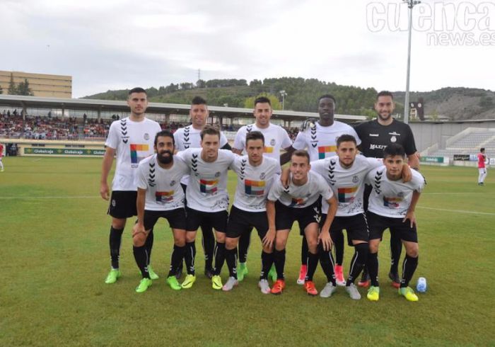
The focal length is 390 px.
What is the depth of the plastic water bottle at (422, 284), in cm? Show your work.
Opposite edges: (421, 276), (421, 292)
Physical size ≈ 18.9 cm
Size in pixels = 292 - 276 = 16 px
Distance = focal length × physical size / size in pixels = 390 × 18.9 / 16 = 460.7 cm
